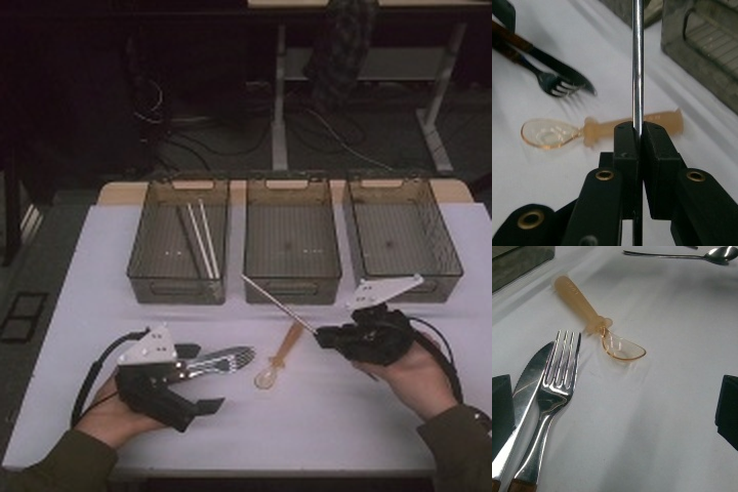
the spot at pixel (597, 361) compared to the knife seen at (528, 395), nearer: The knife seen at (528, 395).
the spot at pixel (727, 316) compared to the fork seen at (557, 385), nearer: The fork seen at (557, 385).
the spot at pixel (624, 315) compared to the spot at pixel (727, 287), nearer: The spot at pixel (624, 315).
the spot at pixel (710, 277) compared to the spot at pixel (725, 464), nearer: The spot at pixel (725, 464).
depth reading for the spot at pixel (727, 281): 32.3cm.
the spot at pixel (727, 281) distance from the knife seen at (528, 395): 31.1cm.
